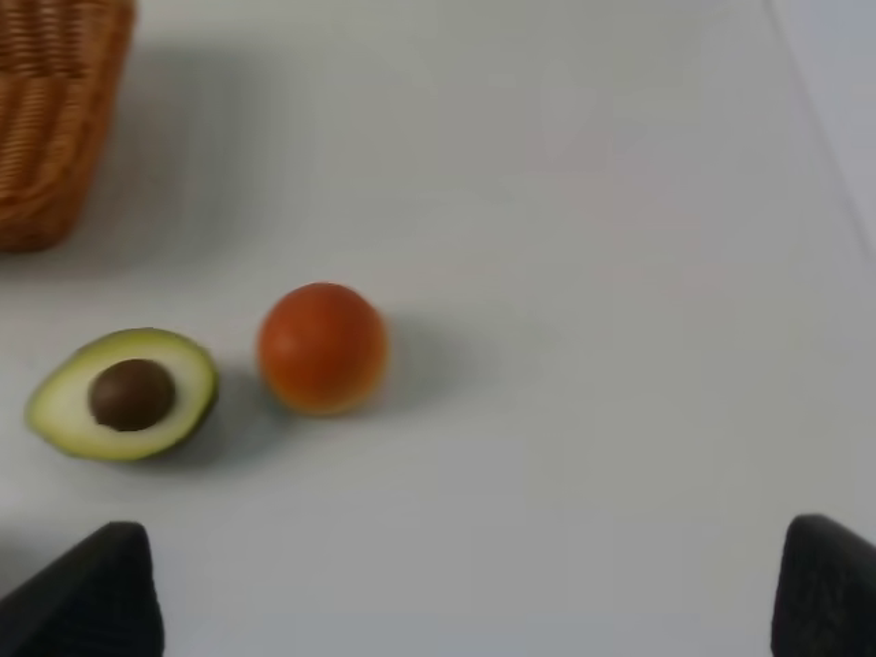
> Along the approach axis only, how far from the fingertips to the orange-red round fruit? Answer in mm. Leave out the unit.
259
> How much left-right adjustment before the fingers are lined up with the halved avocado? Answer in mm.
left: 147
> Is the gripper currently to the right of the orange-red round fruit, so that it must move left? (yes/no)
yes
